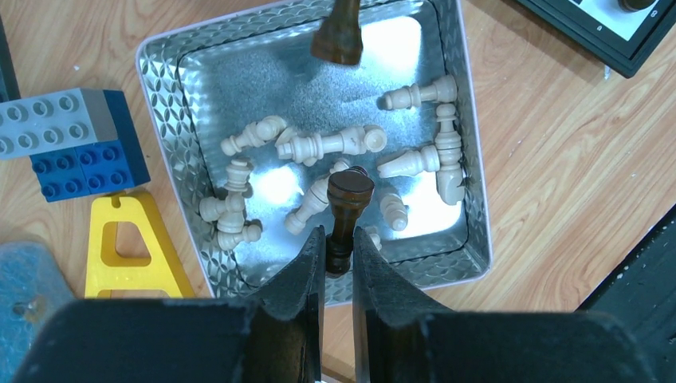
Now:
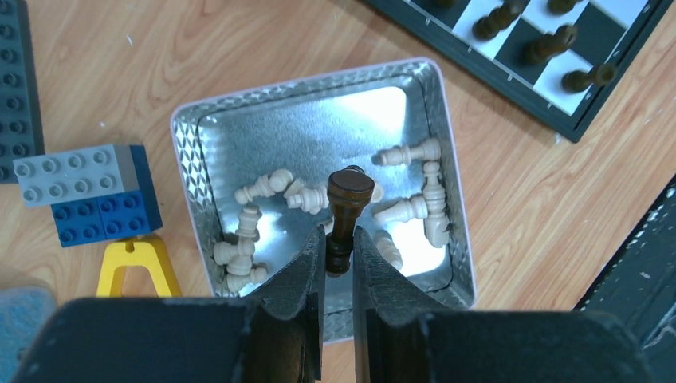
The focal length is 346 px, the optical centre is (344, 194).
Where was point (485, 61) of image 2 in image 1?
out of view
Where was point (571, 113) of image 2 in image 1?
[628, 38]
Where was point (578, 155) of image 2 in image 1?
[631, 93]
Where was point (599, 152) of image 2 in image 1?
[661, 89]
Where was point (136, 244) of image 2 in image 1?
[122, 199]
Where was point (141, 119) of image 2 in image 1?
[117, 61]
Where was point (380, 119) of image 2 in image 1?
[386, 54]
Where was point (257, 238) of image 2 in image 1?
[249, 192]
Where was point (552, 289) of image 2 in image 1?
[585, 252]
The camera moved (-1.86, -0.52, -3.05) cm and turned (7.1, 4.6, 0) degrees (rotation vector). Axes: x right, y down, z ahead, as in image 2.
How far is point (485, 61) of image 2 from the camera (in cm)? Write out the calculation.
Match in image 1: out of view, so can't triangulate
Estimated depth ≈ 24.1 cm
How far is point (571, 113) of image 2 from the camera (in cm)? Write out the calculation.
Match in image 1: (628, 38)
Lens distortion: small
Corrected for the turn = (628, 38) rotated by (-7.1, -4.6, 0) degrees = (573, 94)
Disparity in y = 94 - 113 = -19 px
Pixels from centre = 94 - 194 = -100 px
Depth = (focal length × move down - pixels from centre × move ahead) / disparity = (346 × (-0.52) - (-100) × (-3.05)) / (-19) = (-179.92 - 305) / (-19) = -484.92 / (-19) = 25.5 cm
